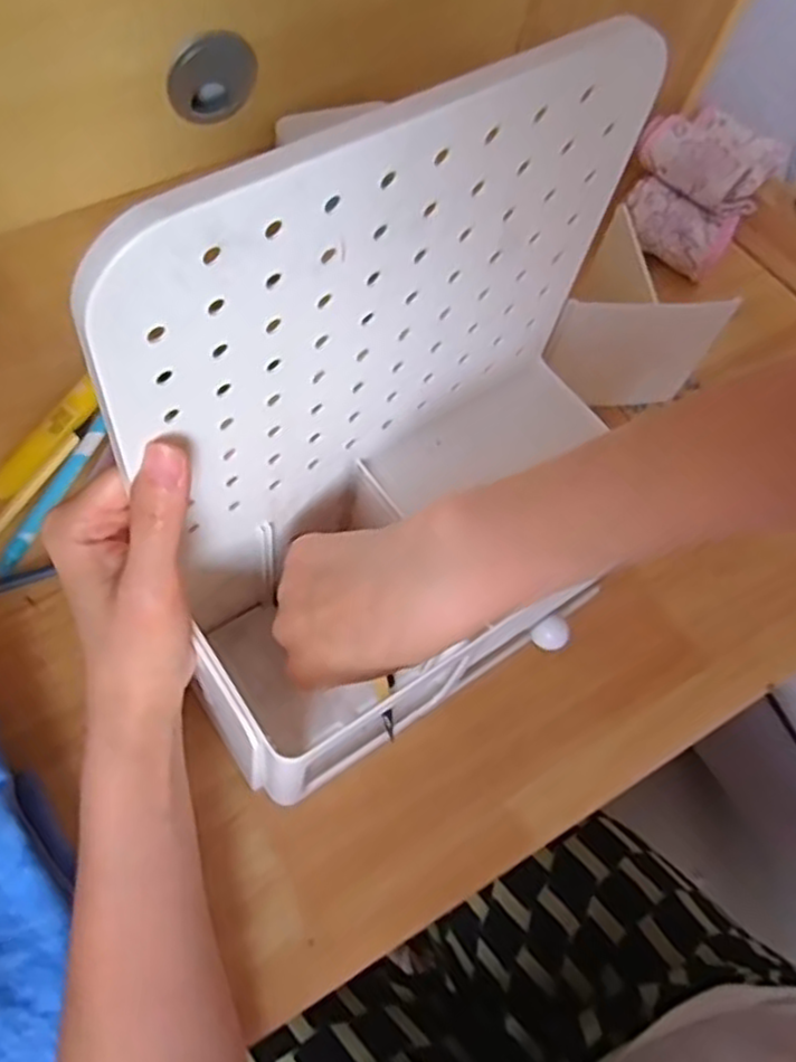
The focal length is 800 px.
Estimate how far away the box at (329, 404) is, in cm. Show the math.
Endpoints: (73, 292), (666, 65)
Actual size ≈ 25.8 cm
Apparent size = sqrt((666 - 73)^2 + (292 - 65)^2) = 635 px
Distance = focal length * actual size / apparent size = 800 * 25.8 / 635 = 32.5 cm
